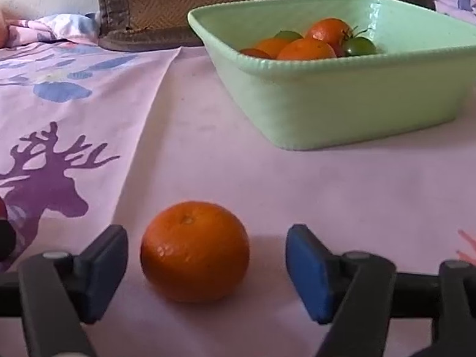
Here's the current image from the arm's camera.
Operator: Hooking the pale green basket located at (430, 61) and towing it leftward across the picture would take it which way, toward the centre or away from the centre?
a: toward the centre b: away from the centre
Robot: a
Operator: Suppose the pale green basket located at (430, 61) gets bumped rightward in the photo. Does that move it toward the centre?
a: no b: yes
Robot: a
